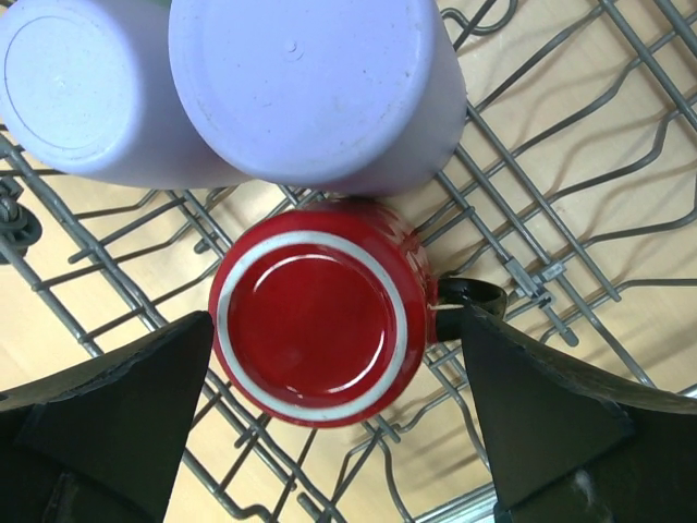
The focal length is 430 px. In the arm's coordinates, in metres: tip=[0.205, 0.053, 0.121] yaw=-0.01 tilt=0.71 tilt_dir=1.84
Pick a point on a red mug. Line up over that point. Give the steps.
Red mug: at (325, 293)
Spot straight below the gripper: (335, 320)
Error right in the picture: about -0.003 m
Error up in the picture: about 0.009 m
Picture right, in the arm's axes = (cos(yaw), sin(yaw)) = (cos(-0.01), sin(-0.01)) = (1.000, -0.010)
Picture up, in the arm's axes = (-sin(yaw), cos(yaw)) = (0.010, 1.000)
Move = error right * picture right + error up * picture up = -0.003 * (1.000, -0.010) + 0.009 * (0.010, 1.000) = (-0.003, 0.009) m
Target = tip + move = (0.205, 0.053) + (-0.003, 0.009) = (0.202, 0.062) m
Distance to move = sqrt((-0.003)^2 + 0.009^2) = 0.009 m
Lined up before moving (within 0.02 m)? 0.009 < 0.02, so yes
